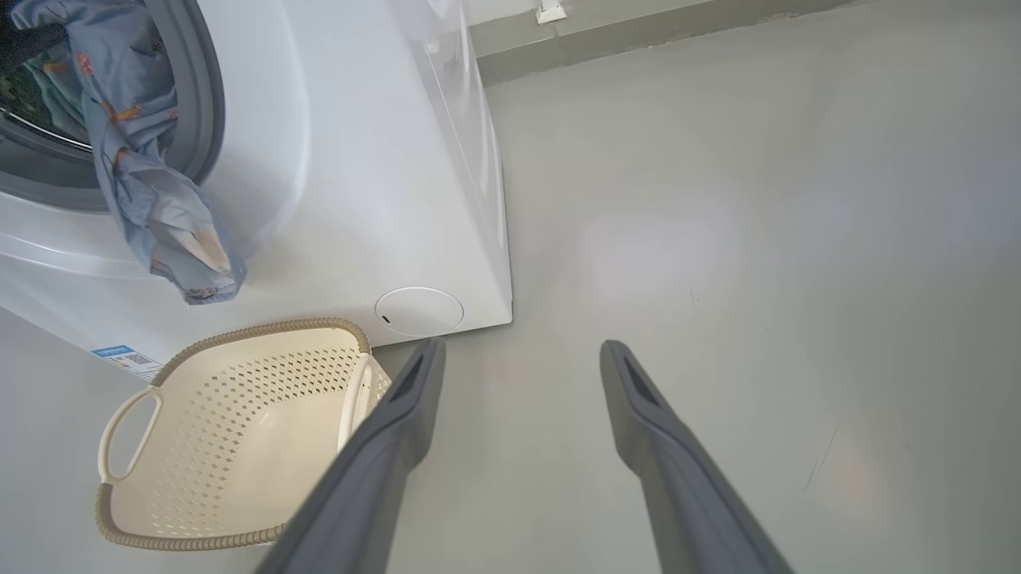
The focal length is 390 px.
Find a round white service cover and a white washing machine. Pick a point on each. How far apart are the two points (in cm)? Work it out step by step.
Round white service cover: pixel (419, 312), depth ≈ 48.0 cm
White washing machine: pixel (360, 183), depth ≈ 32.6 cm
Offset in the image plane ≈ 11.9 cm
Depth offset = 48.0 − 32.6 = 15.4 cm
Distance = √(offset in the image plane² + depth offset²) = √(11.9² + 15.4²) = 19.5 cm
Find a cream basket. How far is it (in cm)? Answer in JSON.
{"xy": [240, 431], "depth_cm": 50.4}
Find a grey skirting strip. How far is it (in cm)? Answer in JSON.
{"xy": [638, 37], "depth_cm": 85.1}
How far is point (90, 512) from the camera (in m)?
0.496
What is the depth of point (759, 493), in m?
0.358
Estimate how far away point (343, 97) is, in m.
0.269
